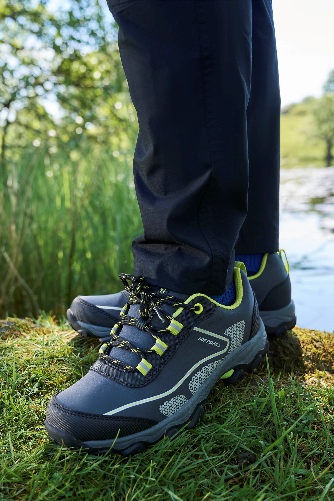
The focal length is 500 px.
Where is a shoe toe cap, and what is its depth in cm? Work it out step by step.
Pixel: (90, 423)
Endpoints: (45, 419), (156, 423)
Apparent size = sqrt((156 - 45)^2 + (423 - 419)^2) = 111 px
Actual size ≈ 10.5 cm
Depth = focal length * actual size / apparent size = 500 * 10.5 / 111 = 47.3 cm
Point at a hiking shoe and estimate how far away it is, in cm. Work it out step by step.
Pixel: (159, 367)
Endpoints: (58, 443), (253, 295)
Apparent size = sqrt((253 - 58)^2 + (443 - 295)^2) = 245 px
Actual size ≈ 25.6 cm
Depth = focal length * actual size / apparent size = 500 * 25.6 / 245 = 52.2 cm
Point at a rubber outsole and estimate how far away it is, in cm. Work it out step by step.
Pixel: (168, 432)
Endpoints: (59, 444), (268, 349)
Apparent size = sqrt((268 - 59)^2 + (444 - 349)^2) = 230 px
Actual size ≈ 22.3 cm
Depth = focal length * actual size / apparent size = 500 * 22.3 / 230 = 48.5 cm
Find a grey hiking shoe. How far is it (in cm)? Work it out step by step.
Pixel: (261, 283)
Endpoints: (67, 317), (289, 291)
Apparent size = sqrt((289 - 67)^2 + (317 - 291)^2) = 224 px
Actual size ≈ 31.5 cm
Depth = focal length * actual size / apparent size = 500 * 31.5 / 224 = 70.3 cm
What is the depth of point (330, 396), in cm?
56.7
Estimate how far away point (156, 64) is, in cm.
49.4
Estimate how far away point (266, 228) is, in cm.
70.1
